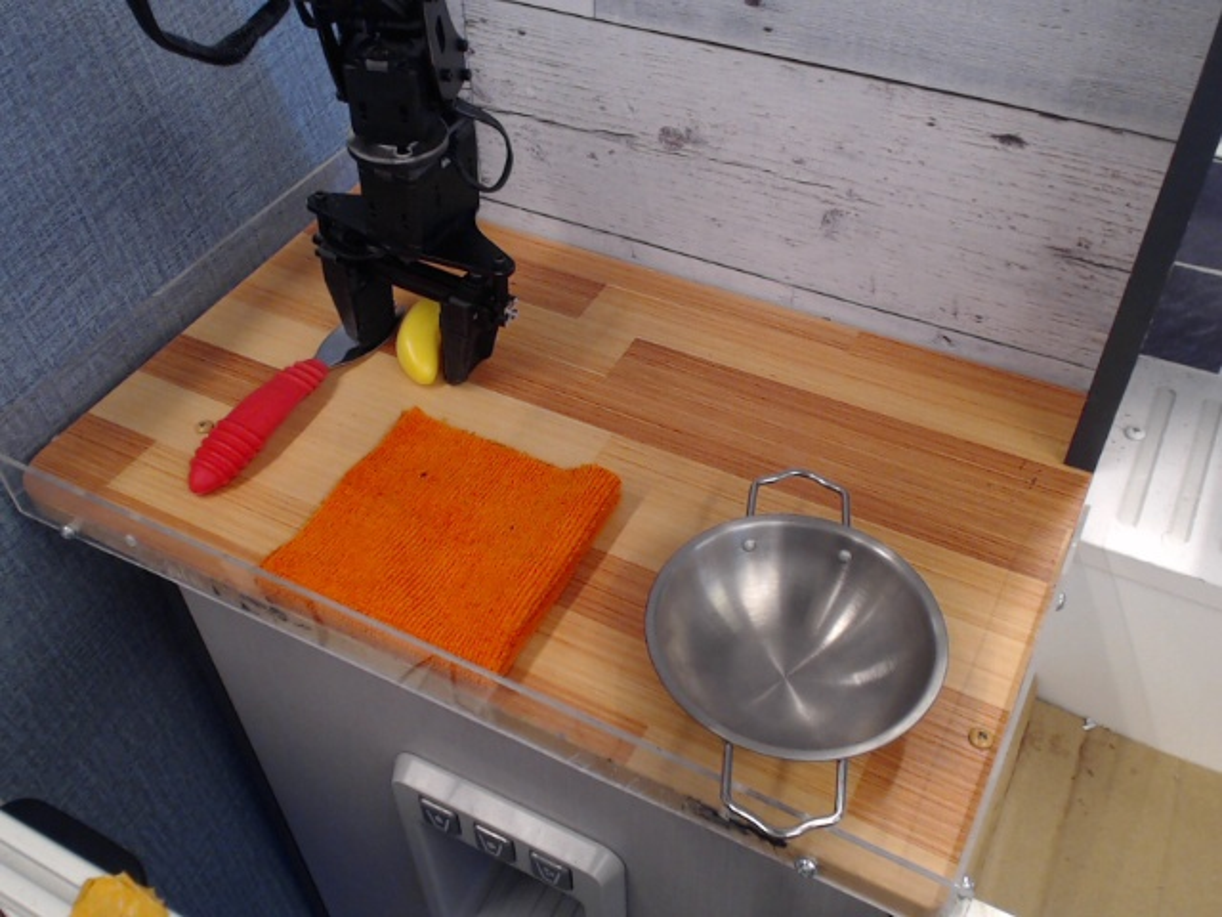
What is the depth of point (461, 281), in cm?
48.9
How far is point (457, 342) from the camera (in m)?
0.50
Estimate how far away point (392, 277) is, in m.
0.51
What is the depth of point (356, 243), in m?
0.51
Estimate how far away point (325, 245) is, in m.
0.52
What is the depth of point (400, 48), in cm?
44.4
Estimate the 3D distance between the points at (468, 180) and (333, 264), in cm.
7.1
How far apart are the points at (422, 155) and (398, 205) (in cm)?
2.7
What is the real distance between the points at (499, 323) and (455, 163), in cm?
6.8
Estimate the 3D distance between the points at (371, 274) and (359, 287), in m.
0.01
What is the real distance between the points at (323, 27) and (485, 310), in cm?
12.7
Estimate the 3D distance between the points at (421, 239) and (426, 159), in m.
0.04
